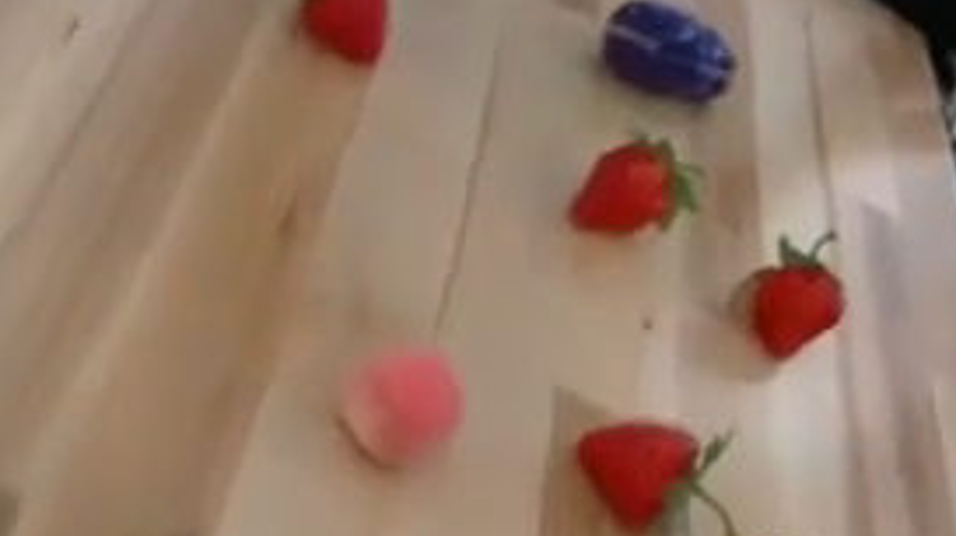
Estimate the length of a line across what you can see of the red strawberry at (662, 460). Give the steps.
Actual span: about 3.1 cm
Edge pixels: (651, 527), (669, 424)
Span in the image = sqrt((669 - 651)^2 + (527 - 424)^2) = 105 px
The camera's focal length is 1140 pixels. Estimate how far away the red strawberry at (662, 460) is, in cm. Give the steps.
Depth = focal length * actual span / span in the image = 1140 * 3.1 / 105 = 33.7 cm
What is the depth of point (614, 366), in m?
0.381
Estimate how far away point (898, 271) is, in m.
0.512
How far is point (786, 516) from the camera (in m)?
0.379
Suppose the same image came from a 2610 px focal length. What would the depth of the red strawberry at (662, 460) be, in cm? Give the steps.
Depth = focal length * actual span / span in the image = 2610 * 3.1 / 105 = 77.1 cm
